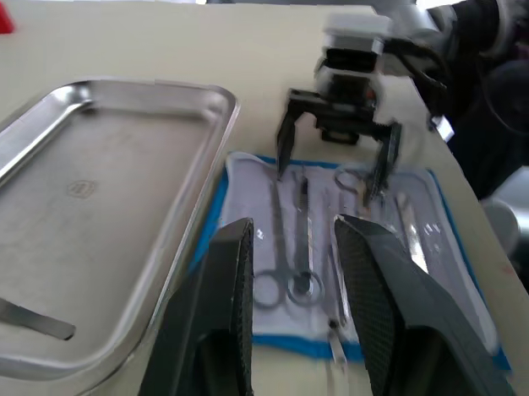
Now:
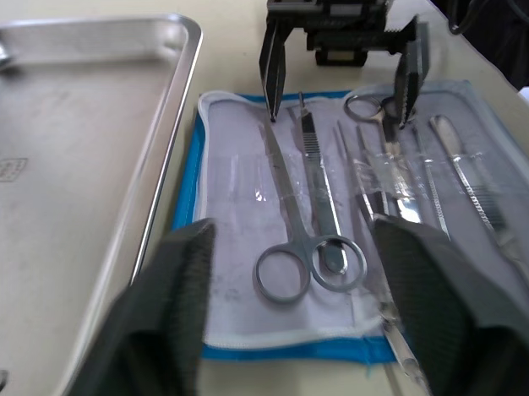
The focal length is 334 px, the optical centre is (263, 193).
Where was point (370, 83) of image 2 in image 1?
[357, 160]
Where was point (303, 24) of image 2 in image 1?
[312, 111]
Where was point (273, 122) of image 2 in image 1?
[279, 181]
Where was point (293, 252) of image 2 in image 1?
[276, 276]
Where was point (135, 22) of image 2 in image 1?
[189, 90]
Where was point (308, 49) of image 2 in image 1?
[316, 127]
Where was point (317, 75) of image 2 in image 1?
[320, 148]
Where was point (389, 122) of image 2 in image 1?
[367, 192]
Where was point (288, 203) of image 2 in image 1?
[279, 242]
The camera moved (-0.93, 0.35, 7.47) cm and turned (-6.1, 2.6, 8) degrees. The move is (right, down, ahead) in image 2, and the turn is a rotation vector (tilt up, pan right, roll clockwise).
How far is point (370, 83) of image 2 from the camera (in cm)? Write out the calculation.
Same point in image 1: (357, 160)
Lens distortion: small
Corrected for the turn = (357, 160) rotated by (6.1, -2.6, -8) degrees = (334, 112)
Disparity in x = 334 - 370 = -36 px
Pixels from centre = 334 - 263 = 71 px
Depth = (focal length * move right - pixels from centre * move ahead) / disparity = (334 * (-0.93) - 71 * 7.47) / (-36) = (-310.62 - 530.37) / (-36) = -840.99 / (-36) = 23.4 cm
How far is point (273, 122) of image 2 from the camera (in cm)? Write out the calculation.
Same point in image 1: (279, 181)
Lens distortion: small
Corrected for the turn = (279, 181) rotated by (6.1, -2.6, -8) degrees = (260, 144)
Disparity in y = 144 - 122 = 22 px
Pixels from centre = 144 - 193 = -49 px
Depth = (focal length * move down - pixels from centre * move ahead) / disparity = (334 * 0.35 - (-49) * 7.47) / 22 = (116.9 - (-366.03)) / 22 = 482.93 / 22 = 22.0 cm
